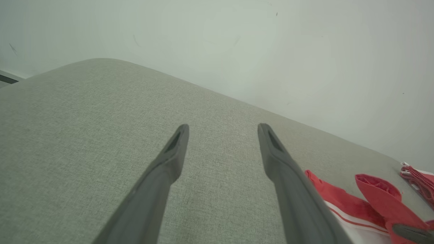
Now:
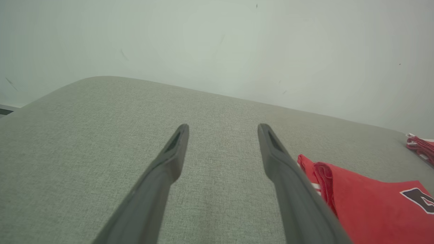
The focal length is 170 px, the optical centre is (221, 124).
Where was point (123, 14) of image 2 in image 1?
out of view
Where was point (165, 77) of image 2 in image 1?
[175, 69]
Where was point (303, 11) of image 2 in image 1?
[321, 27]
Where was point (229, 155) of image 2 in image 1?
[235, 161]
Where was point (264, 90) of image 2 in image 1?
[270, 98]
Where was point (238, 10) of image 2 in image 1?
[259, 15]
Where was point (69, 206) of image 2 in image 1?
[73, 192]
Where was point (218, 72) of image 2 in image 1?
[228, 73]
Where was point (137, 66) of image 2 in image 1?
[148, 54]
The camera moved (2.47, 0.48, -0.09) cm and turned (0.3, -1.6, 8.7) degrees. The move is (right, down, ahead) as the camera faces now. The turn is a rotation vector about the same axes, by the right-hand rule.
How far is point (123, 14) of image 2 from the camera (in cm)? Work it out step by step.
In image 1: out of view, so can't triangulate
Depth ≈ 49.3 cm
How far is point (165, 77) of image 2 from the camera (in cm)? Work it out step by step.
In image 1: (175, 69)
Lens distortion: small
With the camera's turn undone = (175, 69) rotated by (-0.3, 1.6, -8.7) degrees = (172, 78)
Shift in x = 172 − 165 = 7 px, too small to triangulate
Depth ≈ 59.0 cm
